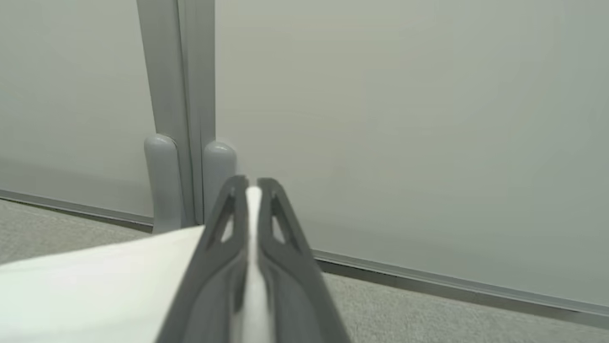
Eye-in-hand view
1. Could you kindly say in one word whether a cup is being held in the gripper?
No
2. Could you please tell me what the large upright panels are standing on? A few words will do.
A speckled grey floor
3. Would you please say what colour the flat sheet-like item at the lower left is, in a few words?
White
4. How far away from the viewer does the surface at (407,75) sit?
Roughly 406mm
